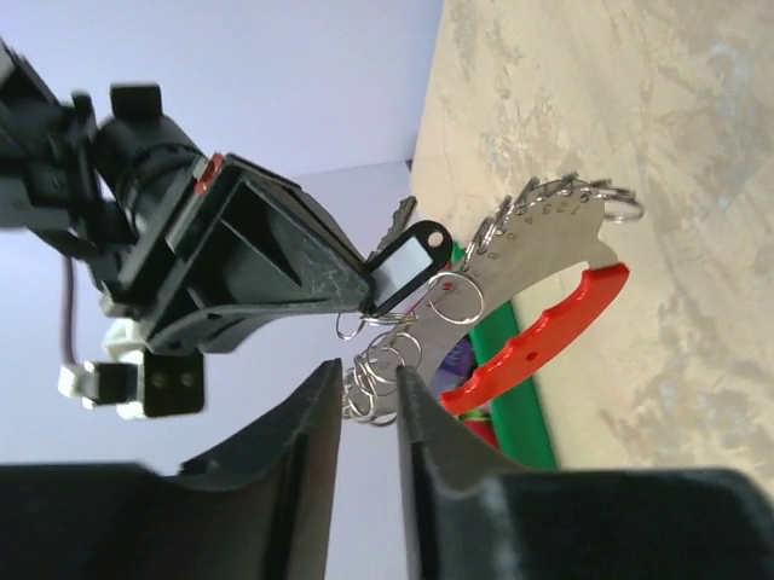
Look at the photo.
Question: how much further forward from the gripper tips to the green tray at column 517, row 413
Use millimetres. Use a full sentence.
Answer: The approach depth from the fingertips to the green tray at column 517, row 413 is about 173 millimetres.

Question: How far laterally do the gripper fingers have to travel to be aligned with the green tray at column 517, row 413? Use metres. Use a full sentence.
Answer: Lining my fingers up with the green tray at column 517, row 413 takes a sideways move of 0.148 metres right.

